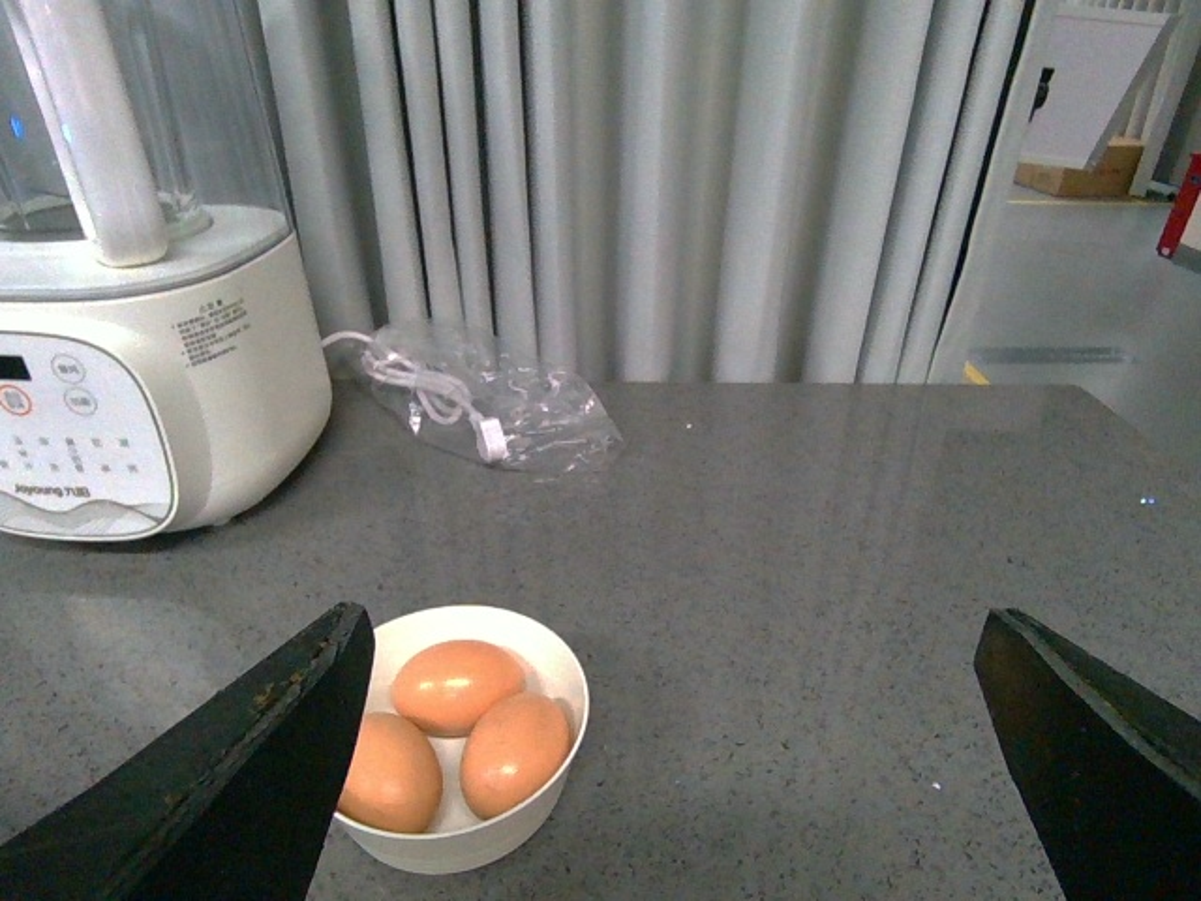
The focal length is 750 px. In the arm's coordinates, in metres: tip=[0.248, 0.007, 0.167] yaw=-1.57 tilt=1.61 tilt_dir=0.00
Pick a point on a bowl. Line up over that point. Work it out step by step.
Bowl: at (471, 845)
Where the gripper would land: below the picture
Error right in the picture ≈ -0.060 m
Error up in the picture ≈ 0.096 m
Picture right, in the arm's axes = (cos(yaw), sin(yaw)) = (cos(-1.57), sin(-1.57)) = (0.001, -1.000)
Picture up, in the arm's axes = (-sin(yaw), cos(yaw)) = (1.000, 0.001)
Move = error right · picture right + error up · picture up = -0.060 · (0.001, -1.000) + 0.096 · (1.000, 0.001) = (0.096, 0.060) m
Goal = tip + move = (0.248, 0.007) + (0.096, 0.060) = (0.344, 0.067) m
Length of the move = √(0.096² + 0.060²) = 0.113 m
Lined up already (within 0.02 m)? 0.113 ≥ 0.02, so no
